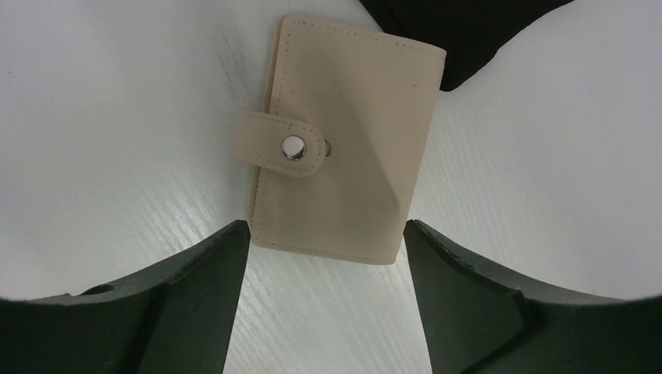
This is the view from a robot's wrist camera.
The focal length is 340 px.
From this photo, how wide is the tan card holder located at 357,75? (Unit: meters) 0.084 meters wide.
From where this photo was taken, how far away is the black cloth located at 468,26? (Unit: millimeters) Depth: 154 millimeters.
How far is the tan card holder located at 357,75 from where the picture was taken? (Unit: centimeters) Around 14.4 centimeters.
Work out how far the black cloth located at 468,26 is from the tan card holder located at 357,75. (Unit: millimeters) The distance is about 59 millimeters.
